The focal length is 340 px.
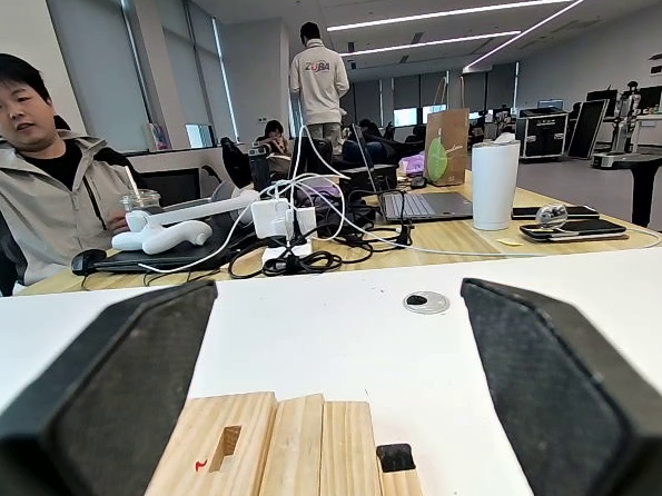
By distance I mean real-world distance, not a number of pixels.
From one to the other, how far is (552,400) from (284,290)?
18.14 inches

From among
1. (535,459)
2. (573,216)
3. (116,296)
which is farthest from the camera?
(573,216)

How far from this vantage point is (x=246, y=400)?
25.4 cm

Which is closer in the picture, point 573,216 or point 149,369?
point 149,369

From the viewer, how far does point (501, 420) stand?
0.249ft

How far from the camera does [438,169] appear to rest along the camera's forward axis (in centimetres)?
129.3

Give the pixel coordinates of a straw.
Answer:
(131,179)

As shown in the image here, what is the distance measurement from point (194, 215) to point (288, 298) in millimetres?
388

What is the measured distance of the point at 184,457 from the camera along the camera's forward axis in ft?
0.70

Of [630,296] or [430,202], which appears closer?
[630,296]

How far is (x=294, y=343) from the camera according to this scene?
1.222ft

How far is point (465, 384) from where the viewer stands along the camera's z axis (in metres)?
0.28

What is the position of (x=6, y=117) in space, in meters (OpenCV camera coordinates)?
(-0.796, -0.320, 0.849)

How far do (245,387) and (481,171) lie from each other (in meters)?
0.59

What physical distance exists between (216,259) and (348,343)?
39.1cm

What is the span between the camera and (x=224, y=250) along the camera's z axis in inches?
27.06

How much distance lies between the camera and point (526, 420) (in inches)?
2.61

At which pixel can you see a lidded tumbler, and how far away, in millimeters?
[496, 186], 666 millimeters

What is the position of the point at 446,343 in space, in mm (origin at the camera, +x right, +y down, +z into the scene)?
(120, 99, 342)
